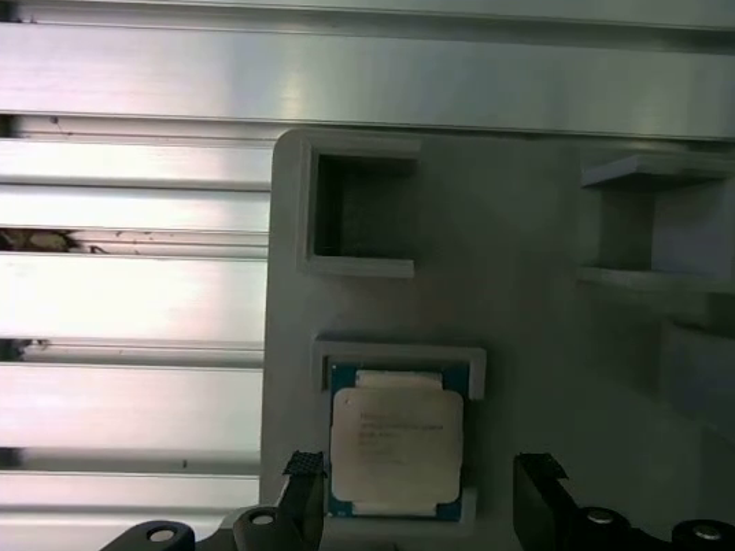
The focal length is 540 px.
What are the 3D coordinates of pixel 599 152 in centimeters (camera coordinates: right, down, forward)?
(8.2, -4.3, 18.6)

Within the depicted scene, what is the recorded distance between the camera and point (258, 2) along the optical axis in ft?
0.619

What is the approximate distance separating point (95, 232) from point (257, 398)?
0.280 feet

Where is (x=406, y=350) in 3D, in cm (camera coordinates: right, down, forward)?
(1.3, 2.5, 17.9)

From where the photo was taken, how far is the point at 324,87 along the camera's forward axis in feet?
0.624

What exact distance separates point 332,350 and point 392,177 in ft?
0.204

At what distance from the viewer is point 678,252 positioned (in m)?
0.171

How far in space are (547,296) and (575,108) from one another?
0.224 ft

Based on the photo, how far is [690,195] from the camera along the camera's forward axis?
0.165 m

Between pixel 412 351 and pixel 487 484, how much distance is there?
60 millimetres

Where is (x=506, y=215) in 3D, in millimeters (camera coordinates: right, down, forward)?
(49, -21, 188)

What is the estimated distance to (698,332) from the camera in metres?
0.176

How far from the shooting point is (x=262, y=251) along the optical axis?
0.196 m

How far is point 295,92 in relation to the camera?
7.51 inches

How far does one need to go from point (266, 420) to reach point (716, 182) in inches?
6.42

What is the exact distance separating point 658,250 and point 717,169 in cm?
4.1

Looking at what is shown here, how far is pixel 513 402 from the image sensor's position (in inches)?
7.60

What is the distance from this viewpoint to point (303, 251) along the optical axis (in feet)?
0.492
